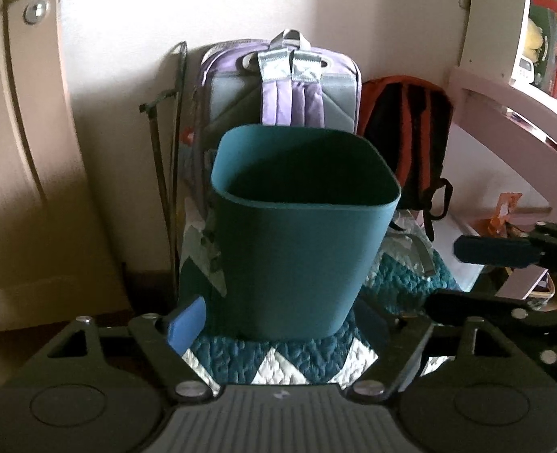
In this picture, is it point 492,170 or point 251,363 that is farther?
point 492,170

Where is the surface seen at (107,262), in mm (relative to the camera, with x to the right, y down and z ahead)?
(-500, 105, 781)

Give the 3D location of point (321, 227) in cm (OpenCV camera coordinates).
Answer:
(4.4, 0.1, 30.5)

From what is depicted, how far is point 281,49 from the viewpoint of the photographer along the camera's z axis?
1.388 feet

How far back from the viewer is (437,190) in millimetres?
767

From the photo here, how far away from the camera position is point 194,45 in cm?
56.1

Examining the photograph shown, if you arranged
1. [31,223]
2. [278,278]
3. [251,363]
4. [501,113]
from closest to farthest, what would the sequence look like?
[278,278], [251,363], [501,113], [31,223]

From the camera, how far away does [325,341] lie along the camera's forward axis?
0.48 metres

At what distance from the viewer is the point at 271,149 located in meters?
0.48

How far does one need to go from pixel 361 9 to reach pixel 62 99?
69.0 cm

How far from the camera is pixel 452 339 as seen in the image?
3.14 inches

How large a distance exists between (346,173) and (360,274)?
0.18m

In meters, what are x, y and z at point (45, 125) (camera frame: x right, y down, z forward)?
(-0.512, -0.220, 0.488)

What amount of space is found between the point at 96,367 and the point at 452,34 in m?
0.90

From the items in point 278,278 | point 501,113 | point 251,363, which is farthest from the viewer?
point 501,113

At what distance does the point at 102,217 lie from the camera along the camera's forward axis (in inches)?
31.23

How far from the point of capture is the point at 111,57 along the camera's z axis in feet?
1.75

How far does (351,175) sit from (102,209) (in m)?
0.70

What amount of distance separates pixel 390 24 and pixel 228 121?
0.47 m

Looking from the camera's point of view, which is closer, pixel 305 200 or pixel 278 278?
pixel 278 278

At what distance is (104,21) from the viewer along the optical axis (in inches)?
18.63

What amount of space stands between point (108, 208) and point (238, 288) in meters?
0.60

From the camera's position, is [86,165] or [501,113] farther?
[86,165]
